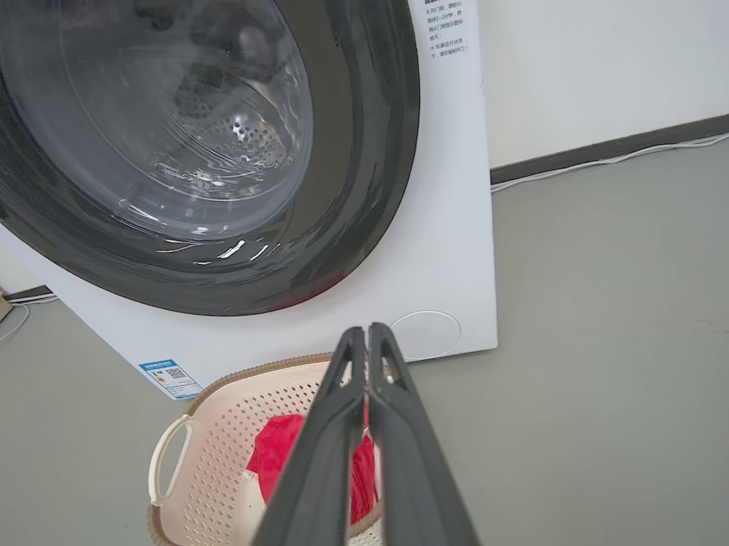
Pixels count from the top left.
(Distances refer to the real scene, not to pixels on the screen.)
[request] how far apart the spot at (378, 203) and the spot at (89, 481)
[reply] 80 cm
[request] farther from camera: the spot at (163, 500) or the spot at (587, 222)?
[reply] the spot at (587, 222)
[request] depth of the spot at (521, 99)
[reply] 103 cm
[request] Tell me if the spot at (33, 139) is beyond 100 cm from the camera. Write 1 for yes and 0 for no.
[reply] 0
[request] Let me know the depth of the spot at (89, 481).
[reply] 69 cm
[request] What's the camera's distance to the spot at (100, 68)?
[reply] 40 cm
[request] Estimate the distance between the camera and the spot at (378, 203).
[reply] 42 cm
